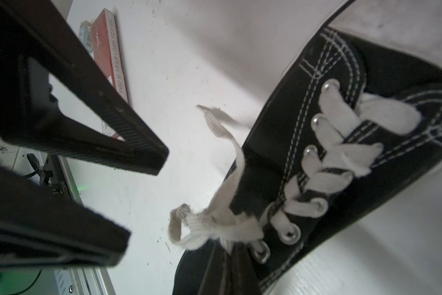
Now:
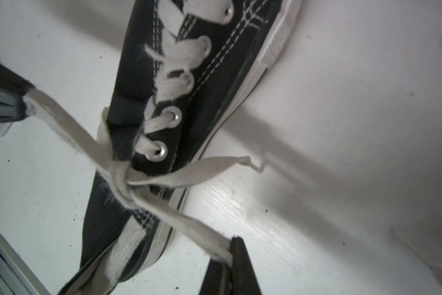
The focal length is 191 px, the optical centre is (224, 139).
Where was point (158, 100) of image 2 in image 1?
[307, 187]
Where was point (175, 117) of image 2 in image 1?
[321, 208]
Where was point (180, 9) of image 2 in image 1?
[354, 111]
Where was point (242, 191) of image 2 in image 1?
[356, 289]
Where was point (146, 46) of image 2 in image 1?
[287, 122]
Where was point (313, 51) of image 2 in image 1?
out of view
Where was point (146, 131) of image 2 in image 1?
[286, 209]
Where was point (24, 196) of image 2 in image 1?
[119, 203]
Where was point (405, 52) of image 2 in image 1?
out of view
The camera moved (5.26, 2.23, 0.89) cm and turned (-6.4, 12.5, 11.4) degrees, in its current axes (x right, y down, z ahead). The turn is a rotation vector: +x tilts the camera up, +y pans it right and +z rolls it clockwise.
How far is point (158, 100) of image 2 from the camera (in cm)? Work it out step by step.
Same point in image 1: (307, 187)
Lens distortion: small
Without the rotation = (307, 187) rotated by (6.4, -12.5, -11.4) degrees = (265, 151)
Disparity in x = 265 - 158 = 107 px
Pixels from centre = 265 - 224 = 41 px
Depth = (focal length * move right - pixels from centre * move ahead) / disparity = (191 * 5.26 - 41 * 0.89) / 107 = (1004.66 - 36.49) / 107 = 968.17 / 107 = 9.0 cm
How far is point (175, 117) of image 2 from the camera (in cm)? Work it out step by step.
Same point in image 1: (321, 208)
Lens distortion: small
Without the rotation = (321, 208) rotated by (6.4, -12.5, -11.4) degrees = (280, 166)
Disparity in x = 280 - 175 = 105 px
Pixels from centre = 280 - 224 = 56 px
Depth = (focal length * move right - pixels from centre * move ahead) / disparity = (191 * 5.26 - 56 * 0.89) / 105 = (1004.66 - 49.84) / 105 = 954.82 / 105 = 9.1 cm
